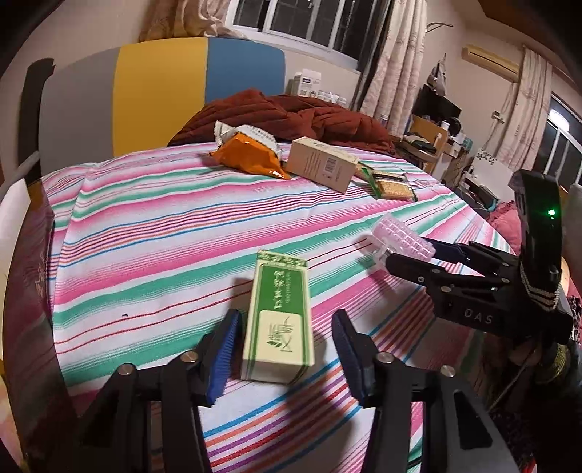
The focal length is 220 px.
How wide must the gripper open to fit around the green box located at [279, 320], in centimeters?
3.1 centimeters.
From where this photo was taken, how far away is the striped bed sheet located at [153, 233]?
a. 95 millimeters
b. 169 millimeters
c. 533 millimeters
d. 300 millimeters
b. 169 millimeters
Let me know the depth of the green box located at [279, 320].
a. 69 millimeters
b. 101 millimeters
b. 101 millimeters
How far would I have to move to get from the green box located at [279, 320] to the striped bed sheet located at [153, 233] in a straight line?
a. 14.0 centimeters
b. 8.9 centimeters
a. 14.0 centimeters
